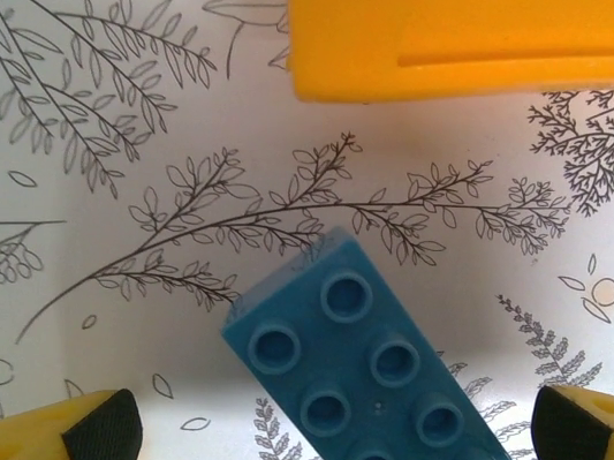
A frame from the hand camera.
The range from the camera to the light blue lego near (369,384) is 0.087 metres.
Measured from the camera, the orange container near (484,27) is 0.065 metres away.
In this image, the depth of point (354,304) is roughly 0.083 metres.
The distance between the lens and point (438,240) is 0.104 metres.
Between point (207,179) and point (457,29), the one that lies farther from the camera is point (207,179).
distance from the light blue lego near (369,384) to the orange container near (484,27) is roughly 0.065 metres
The real-world distance between point (438,240) and point (354,304) is approximately 0.033 metres.
